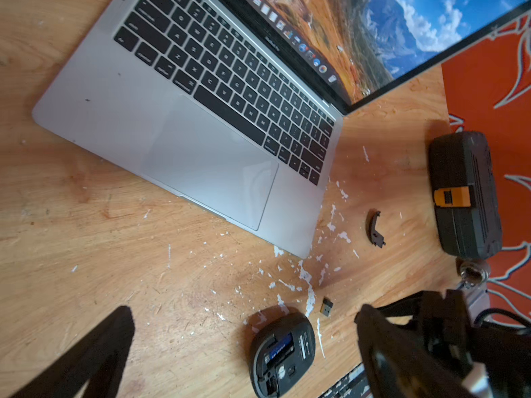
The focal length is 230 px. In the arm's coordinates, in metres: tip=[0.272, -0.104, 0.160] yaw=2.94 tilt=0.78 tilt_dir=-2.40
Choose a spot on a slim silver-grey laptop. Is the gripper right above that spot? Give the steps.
Slim silver-grey laptop: at (208, 87)
Going straight down, the gripper lands at: (168, 263)
Offset right in the image ~ 0.032 m
Offset up in the image ~ 0.171 m
Image right, in the arm's axes = (cos(yaw), sin(yaw)) = (cos(2.94), sin(2.94)) = (-0.980, 0.200)
Image up, in the arm's axes = (-sin(yaw), cos(yaw)) = (-0.200, -0.980)
Move = offset right * image right + offset up * image up = 0.032 * (-0.980, 0.200) + 0.171 * (-0.200, -0.980) = (-0.066, -0.161) m
Target = tip + move = (0.272, -0.104) + (-0.066, -0.161) = (0.206, -0.265) m
Length of the move = sqrt((-0.066)**2 + (-0.161)**2) = 0.174 m
Lined up (within 0.02 m)? 0.174 >= 0.02, so no
